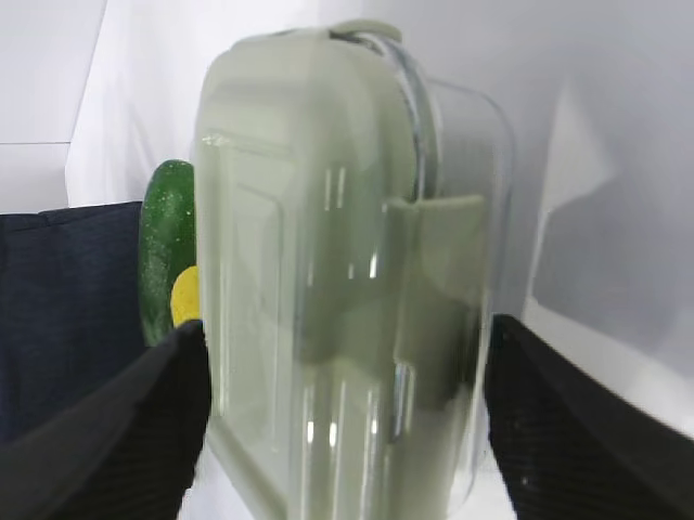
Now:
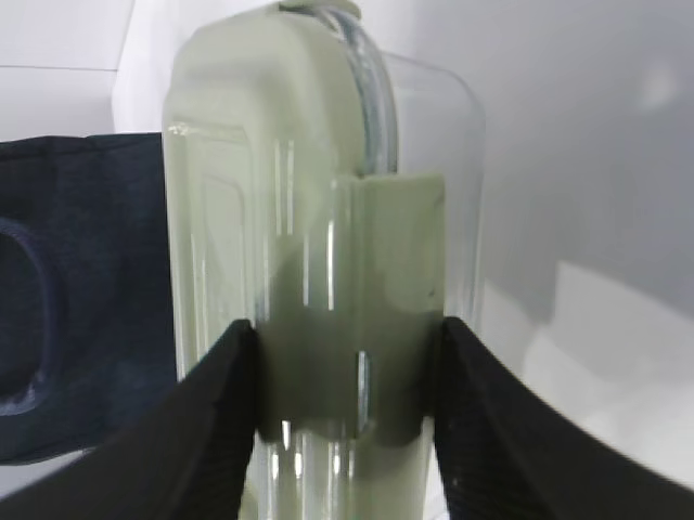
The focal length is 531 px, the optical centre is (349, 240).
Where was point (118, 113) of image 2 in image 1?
[71, 182]
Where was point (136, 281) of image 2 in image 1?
[89, 352]
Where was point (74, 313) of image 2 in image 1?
[25, 390]
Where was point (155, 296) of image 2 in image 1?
[109, 367]
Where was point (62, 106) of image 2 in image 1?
[13, 178]
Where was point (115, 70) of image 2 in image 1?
[68, 142]
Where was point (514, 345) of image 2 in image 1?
hidden
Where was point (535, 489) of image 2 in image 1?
on the gripper
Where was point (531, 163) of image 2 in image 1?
hidden
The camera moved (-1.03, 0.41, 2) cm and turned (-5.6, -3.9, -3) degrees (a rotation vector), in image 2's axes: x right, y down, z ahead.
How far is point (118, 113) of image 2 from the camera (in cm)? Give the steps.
Match in image 1: (71, 182)
Lens distortion: small
With the camera's turn undone = (71, 182) rotated by (5.6, 3.9, 3) degrees = (116, 118)
Disparity in y = 118 - 113 = 5 px, too small to triangulate
Depth by eye ≈ 82.5 cm
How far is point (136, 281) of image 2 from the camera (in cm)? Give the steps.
Match in image 1: (89, 352)
Lens distortion: small
With the camera's turn undone = (89, 352) rotated by (5.6, 3.9, 3) degrees = (132, 284)
Disparity in x = 132 - 136 = -4 px, too small to triangulate
Depth by eye ≈ 37.9 cm
